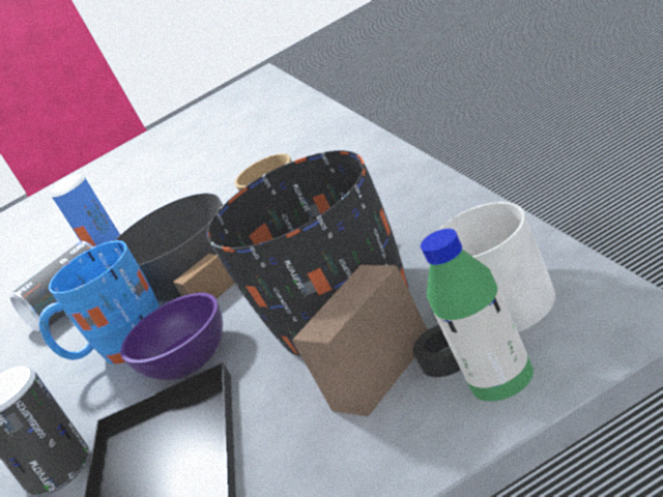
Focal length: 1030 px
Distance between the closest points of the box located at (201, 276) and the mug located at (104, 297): 2.6 cm
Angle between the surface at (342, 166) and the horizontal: 89 deg
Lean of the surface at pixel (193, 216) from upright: 16 deg
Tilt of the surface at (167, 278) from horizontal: 72 deg
